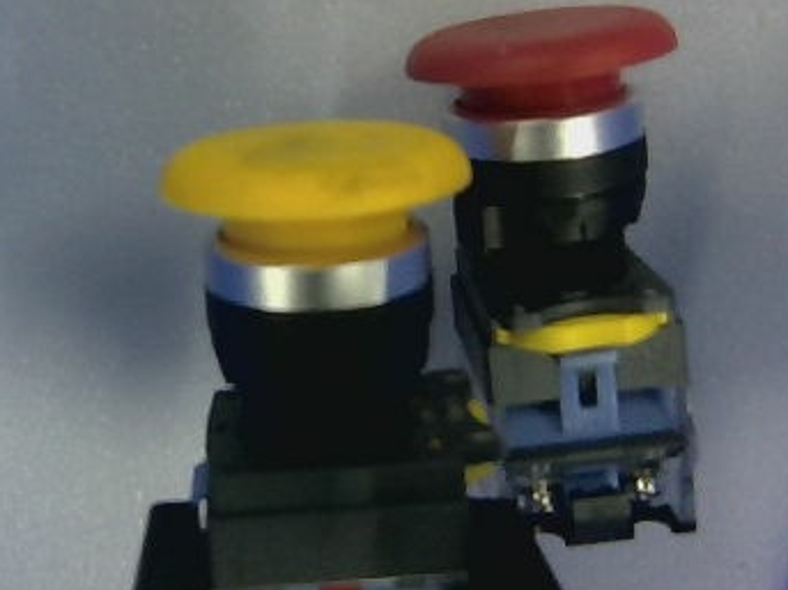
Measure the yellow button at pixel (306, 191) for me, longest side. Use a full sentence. Based on the photo, the length of the yellow button at pixel (306, 191) is estimated at 3.9 centimetres.
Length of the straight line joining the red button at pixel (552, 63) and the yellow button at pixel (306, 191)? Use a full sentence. The actual distance between the red button at pixel (552, 63) and the yellow button at pixel (306, 191) is close to 4.0 centimetres.
